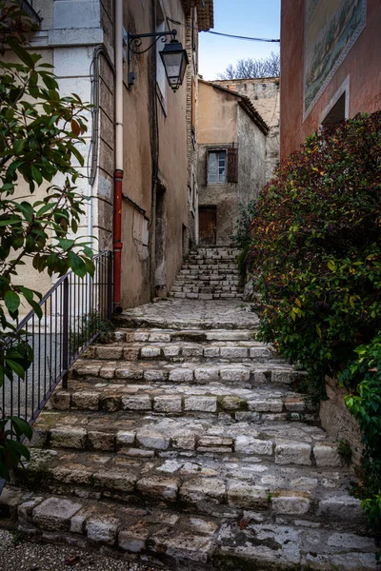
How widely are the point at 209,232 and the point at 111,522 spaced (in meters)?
16.8

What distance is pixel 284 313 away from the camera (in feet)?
9.73

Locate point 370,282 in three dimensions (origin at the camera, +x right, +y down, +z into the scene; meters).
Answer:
(1.24, -0.02, 2.83)

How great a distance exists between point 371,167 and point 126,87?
4259 millimetres

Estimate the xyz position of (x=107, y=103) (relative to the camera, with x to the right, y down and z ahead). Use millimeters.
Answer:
(-1043, -2282, 5148)

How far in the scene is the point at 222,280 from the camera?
994 centimetres

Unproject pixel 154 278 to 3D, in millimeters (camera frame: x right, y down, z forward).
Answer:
(-747, -149, 8602)

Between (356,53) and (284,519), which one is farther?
(356,53)

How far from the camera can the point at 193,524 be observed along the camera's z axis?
2492mm

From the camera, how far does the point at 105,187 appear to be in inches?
201

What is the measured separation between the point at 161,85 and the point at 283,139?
9.81 feet

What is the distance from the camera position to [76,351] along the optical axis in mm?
4137

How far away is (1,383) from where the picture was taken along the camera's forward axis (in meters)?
1.62

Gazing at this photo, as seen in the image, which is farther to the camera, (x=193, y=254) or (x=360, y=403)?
(x=193, y=254)

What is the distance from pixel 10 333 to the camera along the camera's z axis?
1.79m

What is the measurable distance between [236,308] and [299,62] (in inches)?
198

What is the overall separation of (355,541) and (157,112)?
7.89m

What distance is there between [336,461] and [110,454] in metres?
1.65

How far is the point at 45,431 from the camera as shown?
128 inches

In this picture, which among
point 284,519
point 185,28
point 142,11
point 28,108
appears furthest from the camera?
point 185,28

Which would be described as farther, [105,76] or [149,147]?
[149,147]

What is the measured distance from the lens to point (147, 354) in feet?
14.6

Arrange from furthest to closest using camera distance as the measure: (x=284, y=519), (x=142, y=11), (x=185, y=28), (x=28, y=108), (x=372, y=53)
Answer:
(x=185, y=28), (x=142, y=11), (x=372, y=53), (x=284, y=519), (x=28, y=108)
